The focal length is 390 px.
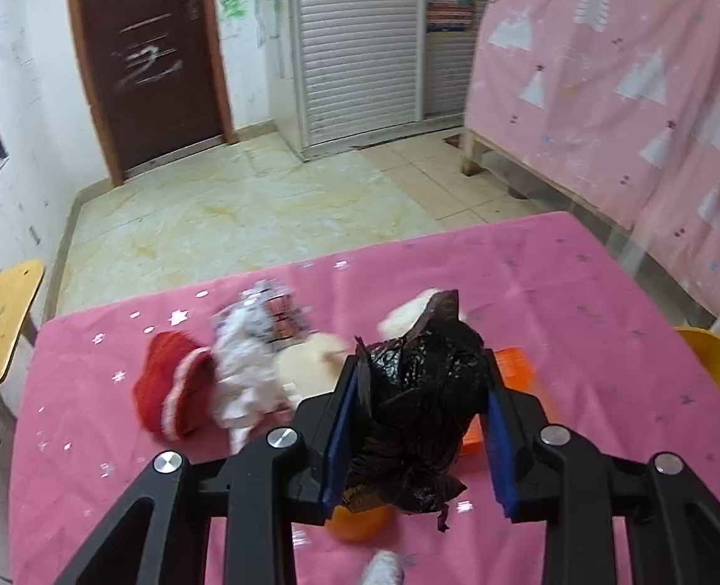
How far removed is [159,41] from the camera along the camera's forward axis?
68.34 inches

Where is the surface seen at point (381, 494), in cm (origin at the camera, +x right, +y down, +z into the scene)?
(0.4, 6.0, 10.3)

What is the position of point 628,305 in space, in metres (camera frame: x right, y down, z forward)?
(0.232, 0.015, 0.278)

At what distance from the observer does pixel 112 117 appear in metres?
1.871

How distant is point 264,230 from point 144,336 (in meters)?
1.413

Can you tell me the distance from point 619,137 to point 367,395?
140.1 centimetres

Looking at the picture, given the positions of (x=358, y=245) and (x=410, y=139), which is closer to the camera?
(x=358, y=245)

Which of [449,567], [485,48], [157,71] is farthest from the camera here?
[157,71]

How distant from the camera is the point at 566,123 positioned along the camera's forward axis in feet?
3.949

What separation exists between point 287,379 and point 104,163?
8.474 feet

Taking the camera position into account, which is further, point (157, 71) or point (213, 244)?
point (157, 71)

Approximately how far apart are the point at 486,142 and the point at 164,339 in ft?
5.644

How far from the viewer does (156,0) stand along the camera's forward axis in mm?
1549

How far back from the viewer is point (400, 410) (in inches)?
3.84

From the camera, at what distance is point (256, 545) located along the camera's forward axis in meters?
0.054

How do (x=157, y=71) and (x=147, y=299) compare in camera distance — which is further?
(x=157, y=71)

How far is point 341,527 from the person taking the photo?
0.576 feet

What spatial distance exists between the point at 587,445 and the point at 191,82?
8.561 ft

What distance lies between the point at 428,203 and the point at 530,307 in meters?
1.496

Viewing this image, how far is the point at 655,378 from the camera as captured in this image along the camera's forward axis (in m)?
0.226

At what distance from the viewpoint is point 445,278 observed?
317mm

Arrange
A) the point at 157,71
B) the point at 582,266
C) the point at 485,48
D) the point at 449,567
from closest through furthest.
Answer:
the point at 449,567
the point at 582,266
the point at 485,48
the point at 157,71

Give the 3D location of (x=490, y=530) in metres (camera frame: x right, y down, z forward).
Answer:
(0.067, 0.135, 0.178)
